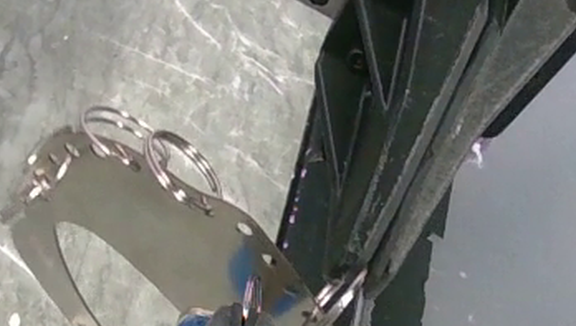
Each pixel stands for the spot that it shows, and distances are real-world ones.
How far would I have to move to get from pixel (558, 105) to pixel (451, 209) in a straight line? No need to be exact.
20 cm
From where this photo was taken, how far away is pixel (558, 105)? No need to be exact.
68 cm
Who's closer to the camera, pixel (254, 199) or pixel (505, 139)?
pixel (254, 199)
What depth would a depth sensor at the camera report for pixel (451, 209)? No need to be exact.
56 cm
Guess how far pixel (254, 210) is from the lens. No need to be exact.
48 cm
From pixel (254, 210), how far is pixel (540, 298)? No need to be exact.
25 cm
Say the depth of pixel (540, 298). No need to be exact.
56 cm
